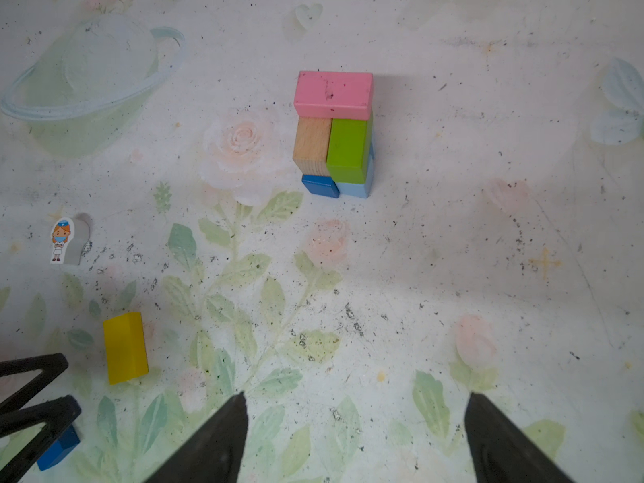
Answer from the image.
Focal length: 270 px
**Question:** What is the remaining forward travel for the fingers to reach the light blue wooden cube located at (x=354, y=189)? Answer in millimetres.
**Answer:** Around 195 millimetres forward.

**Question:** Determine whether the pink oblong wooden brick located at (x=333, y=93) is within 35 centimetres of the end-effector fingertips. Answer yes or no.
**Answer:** Yes.

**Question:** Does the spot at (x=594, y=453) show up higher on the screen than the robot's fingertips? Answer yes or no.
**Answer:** No.

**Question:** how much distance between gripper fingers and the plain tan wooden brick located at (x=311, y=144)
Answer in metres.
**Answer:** The plain tan wooden brick located at (x=311, y=144) is 0.189 metres away.

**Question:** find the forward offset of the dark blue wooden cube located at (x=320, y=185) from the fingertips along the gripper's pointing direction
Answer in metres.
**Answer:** Estimated 0.190 metres.

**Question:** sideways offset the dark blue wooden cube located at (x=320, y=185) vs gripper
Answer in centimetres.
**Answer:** 3.1 centimetres to the left, roughly.

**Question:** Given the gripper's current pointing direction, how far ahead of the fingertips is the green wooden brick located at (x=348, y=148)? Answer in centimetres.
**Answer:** Close to 16.7 centimetres.

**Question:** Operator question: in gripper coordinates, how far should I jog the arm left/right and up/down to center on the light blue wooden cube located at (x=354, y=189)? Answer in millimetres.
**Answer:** Aligning the claw with the light blue wooden cube located at (x=354, y=189) in the gripper's own frame takes 1 millimetre to the right and 23 millimetres up.

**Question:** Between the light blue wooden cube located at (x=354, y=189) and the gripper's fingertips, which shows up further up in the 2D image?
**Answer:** In the 2D image, the light blue wooden cube located at (x=354, y=189) appears further up.

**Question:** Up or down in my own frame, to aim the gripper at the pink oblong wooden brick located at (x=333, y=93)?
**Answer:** In gripper coordinates, pointing straight at the pink oblong wooden brick located at (x=333, y=93) requires the gripper to move up.

